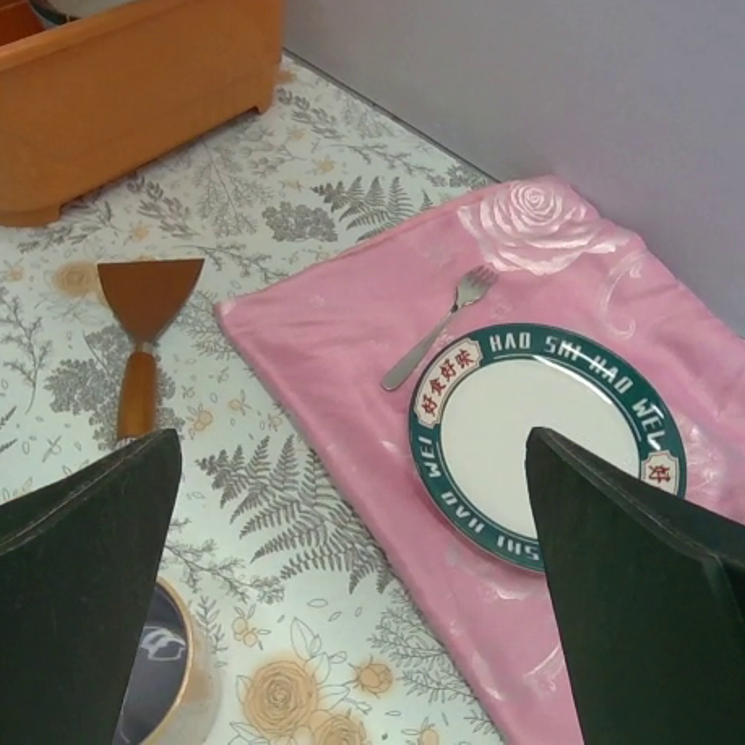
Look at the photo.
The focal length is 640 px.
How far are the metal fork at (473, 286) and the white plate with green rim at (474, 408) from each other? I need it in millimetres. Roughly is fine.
123
